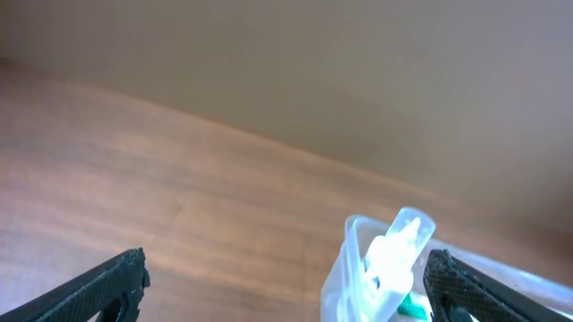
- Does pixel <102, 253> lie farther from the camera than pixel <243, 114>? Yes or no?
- No
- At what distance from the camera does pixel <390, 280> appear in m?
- Approximately 0.224 metres
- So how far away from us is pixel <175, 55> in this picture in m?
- Approximately 0.540 metres
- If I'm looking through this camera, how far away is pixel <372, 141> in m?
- Approximately 0.607 metres
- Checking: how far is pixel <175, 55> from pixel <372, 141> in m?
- Approximately 0.421 metres
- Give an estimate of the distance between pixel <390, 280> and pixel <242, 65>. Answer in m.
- Approximately 0.451 metres
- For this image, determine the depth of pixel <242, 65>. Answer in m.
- Approximately 0.544 metres
